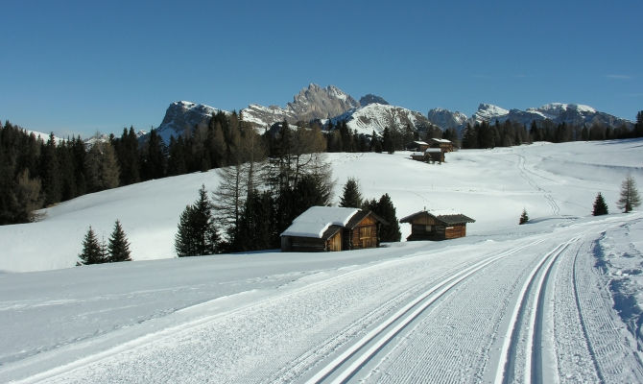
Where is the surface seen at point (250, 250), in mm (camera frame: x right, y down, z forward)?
(-6029, 4896, 36406)

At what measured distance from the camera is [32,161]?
7750 cm

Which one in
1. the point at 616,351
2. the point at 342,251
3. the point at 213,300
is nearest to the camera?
the point at 616,351

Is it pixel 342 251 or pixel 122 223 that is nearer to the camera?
pixel 342 251

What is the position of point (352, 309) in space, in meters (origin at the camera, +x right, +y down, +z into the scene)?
(0.72, 2.71, 9.96)

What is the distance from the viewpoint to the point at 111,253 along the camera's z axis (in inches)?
1318

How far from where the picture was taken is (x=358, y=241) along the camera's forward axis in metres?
35.0

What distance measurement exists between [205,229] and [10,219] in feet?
106

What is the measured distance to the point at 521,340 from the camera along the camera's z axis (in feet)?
24.7

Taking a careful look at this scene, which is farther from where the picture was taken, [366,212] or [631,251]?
[366,212]

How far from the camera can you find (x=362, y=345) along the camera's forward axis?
24.5 ft

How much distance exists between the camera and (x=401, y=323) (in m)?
8.81

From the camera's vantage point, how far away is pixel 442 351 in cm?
710

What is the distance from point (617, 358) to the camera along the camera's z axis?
6.61 metres

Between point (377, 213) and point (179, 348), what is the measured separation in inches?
1443

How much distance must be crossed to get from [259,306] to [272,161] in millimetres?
35410

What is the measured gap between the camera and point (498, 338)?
7.66 metres

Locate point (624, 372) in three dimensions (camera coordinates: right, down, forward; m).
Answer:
(4.26, 2.55, 6.07)

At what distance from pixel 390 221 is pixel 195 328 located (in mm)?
35399

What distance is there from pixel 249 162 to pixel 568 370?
125 ft

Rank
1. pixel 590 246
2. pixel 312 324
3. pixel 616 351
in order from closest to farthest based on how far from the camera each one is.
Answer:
pixel 616 351 → pixel 312 324 → pixel 590 246

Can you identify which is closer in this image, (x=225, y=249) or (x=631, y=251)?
(x=631, y=251)

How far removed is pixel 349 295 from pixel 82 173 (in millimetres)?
78218
